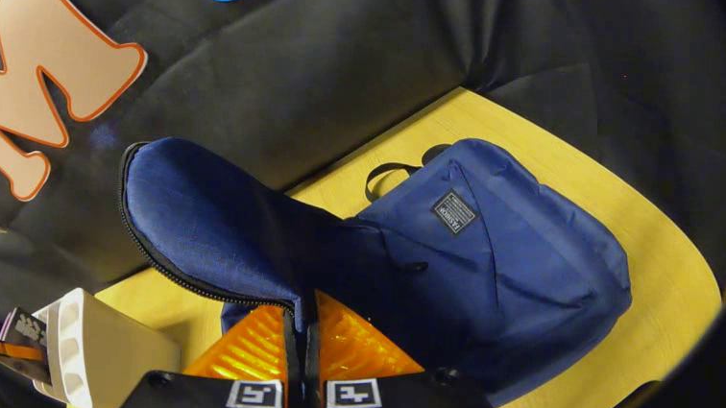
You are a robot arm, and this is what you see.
the point at 289,129 z distance from camera: 42 centimeters
camera distance the point at 320,156 minus the point at 327,311: 36 centimeters
point-to-point distance the point at 320,156–the point at 514,295: 37 centimeters
the point at 289,129 to the point at 186,243 dist: 34 centimeters
viewer distance to the point at 222,32: 29 centimeters
farther object (the point at 186,243 | the point at 514,295): the point at 514,295
depth at the point at 195,388: 6 centimeters
